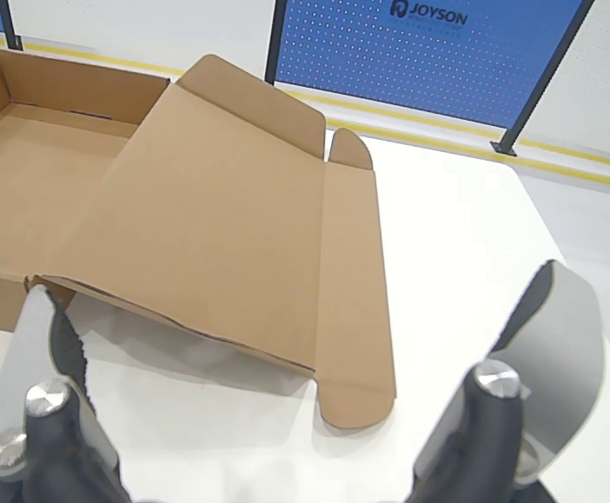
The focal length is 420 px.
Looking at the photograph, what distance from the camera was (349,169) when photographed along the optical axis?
52.5 centimetres

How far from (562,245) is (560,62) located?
41.09 inches

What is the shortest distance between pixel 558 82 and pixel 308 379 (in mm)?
2642

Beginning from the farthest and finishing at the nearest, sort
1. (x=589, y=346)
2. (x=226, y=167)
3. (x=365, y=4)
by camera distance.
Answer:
(x=365, y=4) > (x=226, y=167) > (x=589, y=346)

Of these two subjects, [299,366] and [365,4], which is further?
[365,4]

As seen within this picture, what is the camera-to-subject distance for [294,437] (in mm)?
282

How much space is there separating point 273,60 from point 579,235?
5.883 feet

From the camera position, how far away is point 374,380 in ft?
1.053

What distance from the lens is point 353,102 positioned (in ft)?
8.212

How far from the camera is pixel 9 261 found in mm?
331

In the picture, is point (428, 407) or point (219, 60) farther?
point (219, 60)

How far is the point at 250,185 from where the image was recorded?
41.9 centimetres

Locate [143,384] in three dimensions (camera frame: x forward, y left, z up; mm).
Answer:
(285, 114, -95)

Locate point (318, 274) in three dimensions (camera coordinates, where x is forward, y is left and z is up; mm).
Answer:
(385, -13, -21)

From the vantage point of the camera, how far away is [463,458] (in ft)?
0.232

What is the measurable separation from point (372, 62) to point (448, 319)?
88.23 inches

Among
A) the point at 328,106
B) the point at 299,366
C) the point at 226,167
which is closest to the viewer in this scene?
the point at 299,366

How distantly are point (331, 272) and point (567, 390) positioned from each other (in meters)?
0.310

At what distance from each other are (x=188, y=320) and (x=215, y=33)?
92.71 inches

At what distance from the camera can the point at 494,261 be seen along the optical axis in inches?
18.37

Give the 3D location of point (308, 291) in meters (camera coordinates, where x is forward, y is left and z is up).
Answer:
(0.360, -0.004, -0.035)

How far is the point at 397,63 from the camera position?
2.333 meters

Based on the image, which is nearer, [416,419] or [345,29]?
[416,419]
